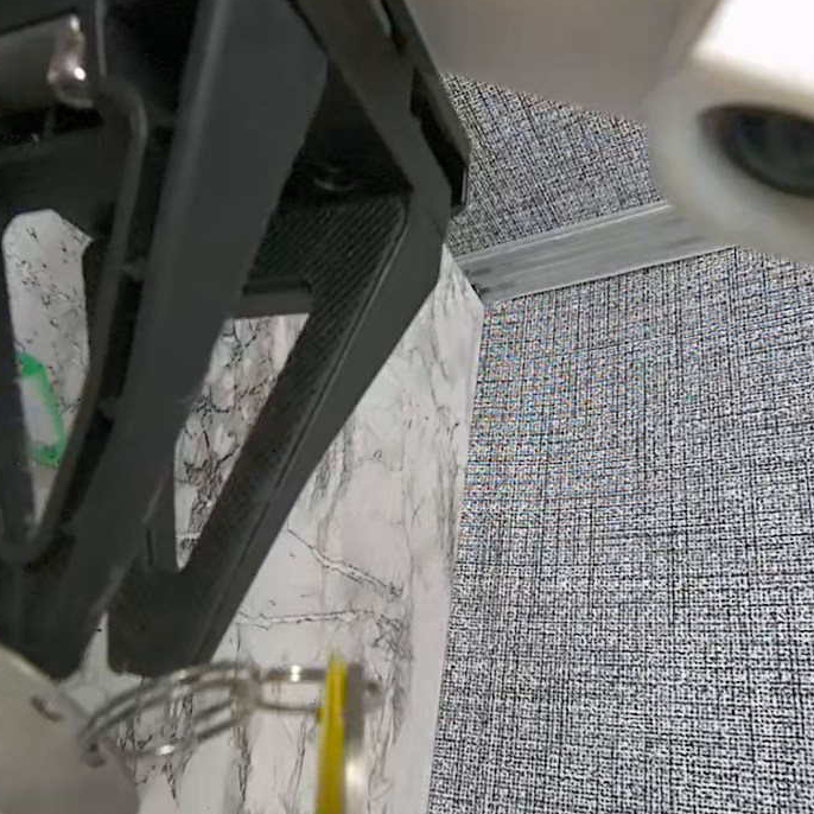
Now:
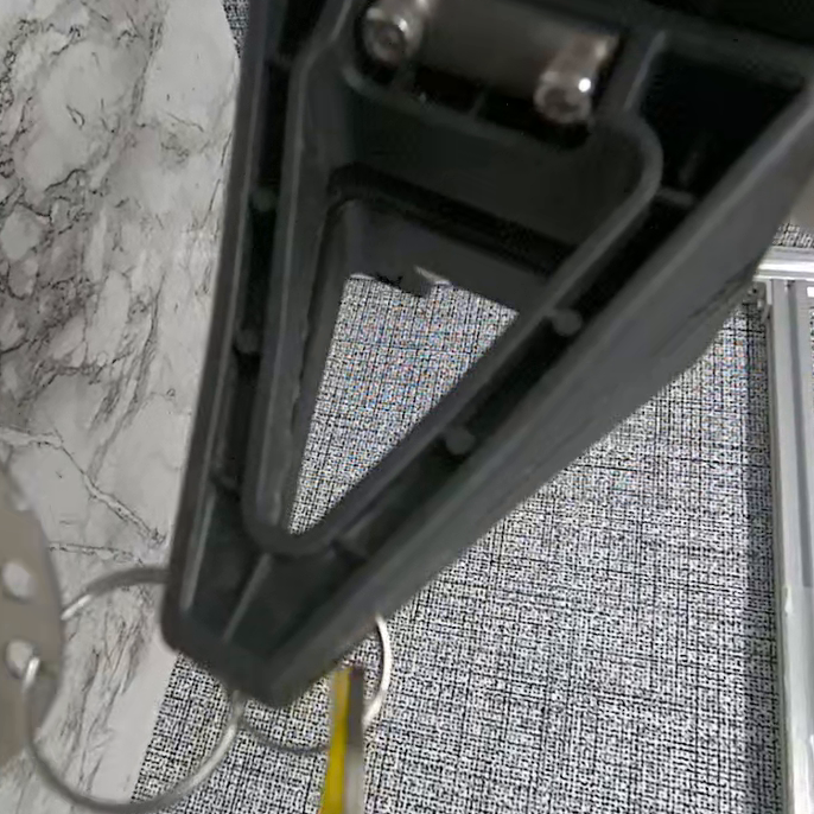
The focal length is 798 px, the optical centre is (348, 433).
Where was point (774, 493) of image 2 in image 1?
out of view
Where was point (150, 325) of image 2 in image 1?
hidden
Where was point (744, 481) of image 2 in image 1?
out of view
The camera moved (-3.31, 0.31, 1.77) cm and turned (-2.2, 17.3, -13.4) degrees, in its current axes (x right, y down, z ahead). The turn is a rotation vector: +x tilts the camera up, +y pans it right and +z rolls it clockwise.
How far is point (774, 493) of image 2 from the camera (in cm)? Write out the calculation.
Same point in image 1: out of view, so can't triangulate
Depth by eye: about 65.6 cm
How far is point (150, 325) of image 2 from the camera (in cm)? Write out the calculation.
Same point in image 1: hidden, so can't triangulate
Depth by eye: about 55.0 cm
